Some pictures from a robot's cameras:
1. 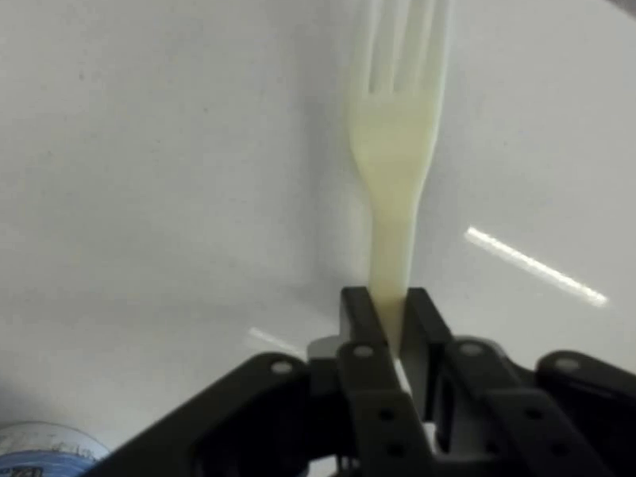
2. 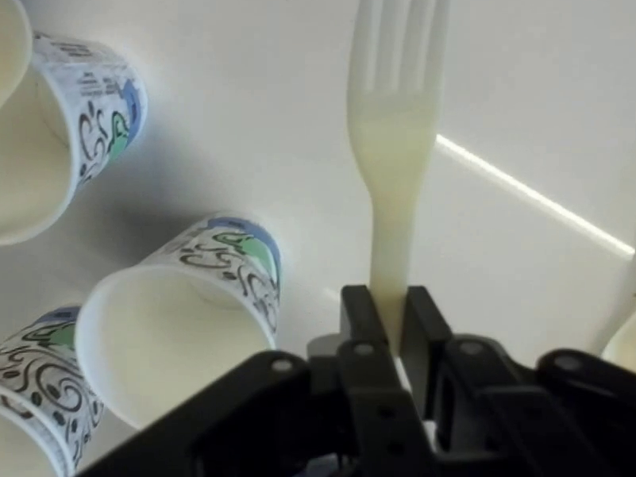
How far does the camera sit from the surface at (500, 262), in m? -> 0.333 metres.
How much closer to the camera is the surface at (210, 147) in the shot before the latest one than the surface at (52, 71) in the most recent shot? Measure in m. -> 0.042 metres.
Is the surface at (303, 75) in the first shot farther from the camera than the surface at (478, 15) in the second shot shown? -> Nope.
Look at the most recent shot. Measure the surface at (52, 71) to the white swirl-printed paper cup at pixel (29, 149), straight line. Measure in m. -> 0.104 metres.
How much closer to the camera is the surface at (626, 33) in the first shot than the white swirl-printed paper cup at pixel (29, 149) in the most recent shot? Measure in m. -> 0.133 metres.
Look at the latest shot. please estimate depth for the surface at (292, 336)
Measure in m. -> 0.363 metres.
